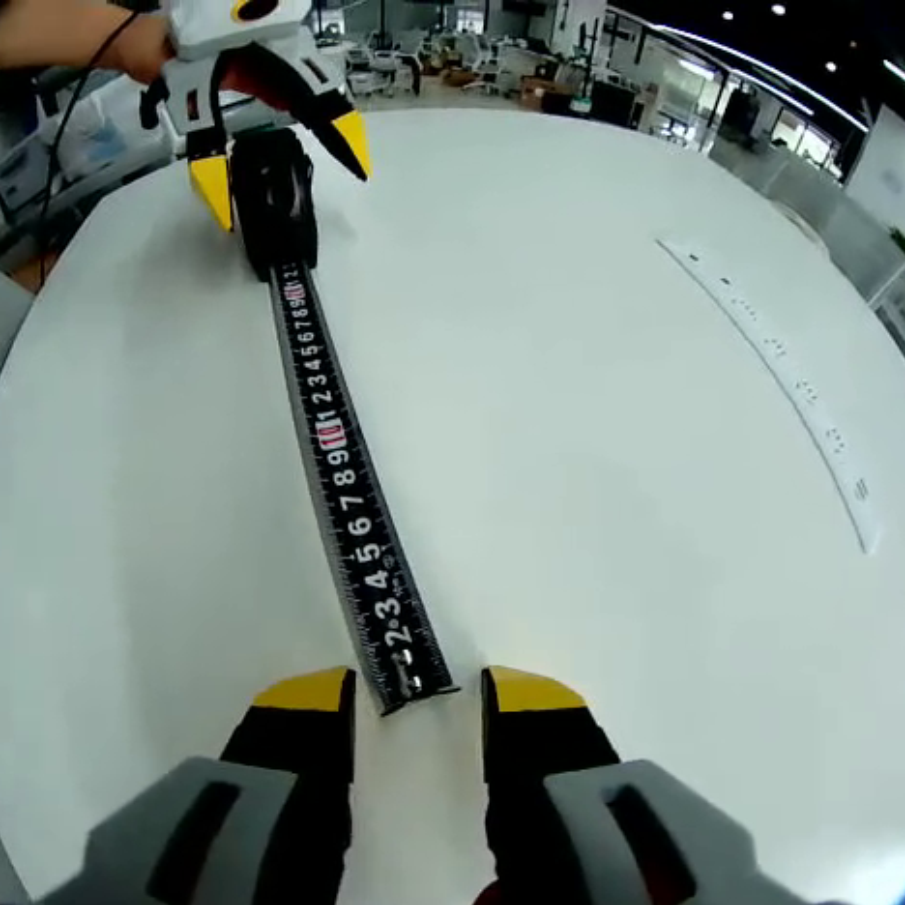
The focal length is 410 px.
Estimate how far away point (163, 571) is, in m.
0.141
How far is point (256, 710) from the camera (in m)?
0.080
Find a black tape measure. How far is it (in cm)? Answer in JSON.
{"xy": [397, 642], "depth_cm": 12.0}
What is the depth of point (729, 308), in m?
0.233
